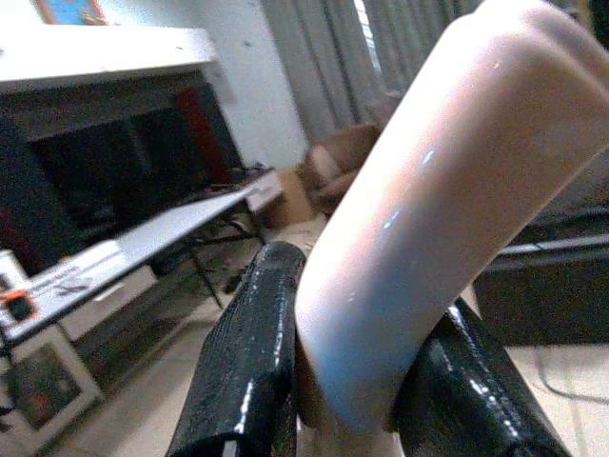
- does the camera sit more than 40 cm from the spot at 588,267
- yes
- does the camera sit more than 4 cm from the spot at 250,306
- yes
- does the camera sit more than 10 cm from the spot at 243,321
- no
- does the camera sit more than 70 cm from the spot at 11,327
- yes
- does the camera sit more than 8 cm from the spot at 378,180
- no
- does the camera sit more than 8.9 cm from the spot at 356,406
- no
